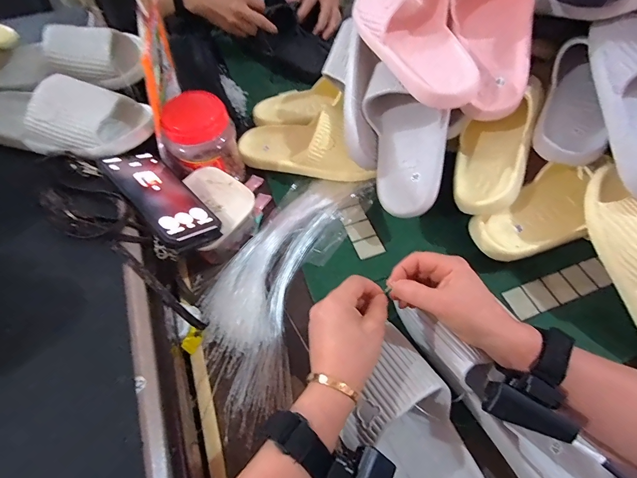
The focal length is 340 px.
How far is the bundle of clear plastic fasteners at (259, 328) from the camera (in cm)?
45.9
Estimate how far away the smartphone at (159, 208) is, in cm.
43.1
